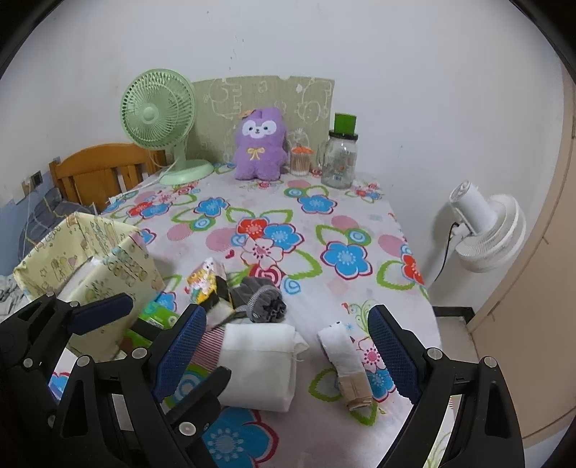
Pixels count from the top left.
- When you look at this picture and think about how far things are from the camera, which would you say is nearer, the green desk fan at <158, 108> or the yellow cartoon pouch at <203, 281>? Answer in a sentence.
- In this photo, of the green desk fan at <158, 108> and the yellow cartoon pouch at <203, 281>, the one closer to the camera is the yellow cartoon pouch.
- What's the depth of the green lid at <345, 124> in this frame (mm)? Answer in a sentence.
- The range from the camera to the green lid at <345, 124> is 436 mm.
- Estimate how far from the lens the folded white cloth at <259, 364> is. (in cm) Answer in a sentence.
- The folded white cloth at <259, 364> has a depth from the camera of 17.2 cm.
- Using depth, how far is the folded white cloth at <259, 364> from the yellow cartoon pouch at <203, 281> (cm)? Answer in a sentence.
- The 3D distance between the folded white cloth at <259, 364> and the yellow cartoon pouch at <203, 281> comes to 11.2 cm.
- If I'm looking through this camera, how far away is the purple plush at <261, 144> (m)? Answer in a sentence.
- The purple plush at <261, 144> sits 0.506 m from the camera.
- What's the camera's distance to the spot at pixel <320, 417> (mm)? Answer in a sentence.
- The spot at pixel <320, 417> appears at a camera distance of 153 mm.
